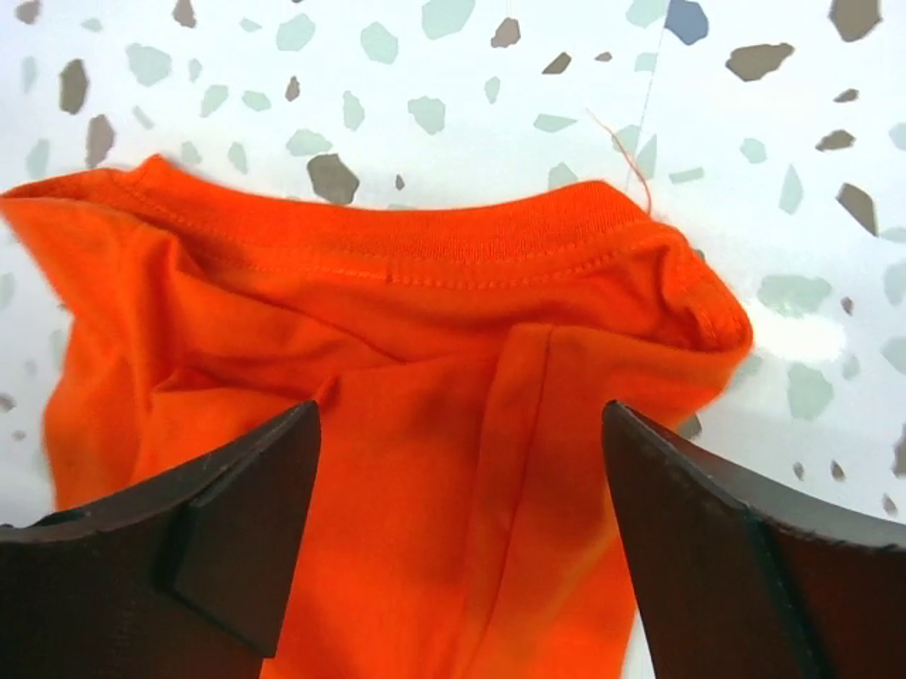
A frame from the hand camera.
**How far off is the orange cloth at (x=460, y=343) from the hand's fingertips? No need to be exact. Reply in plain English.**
Close to 48 mm.

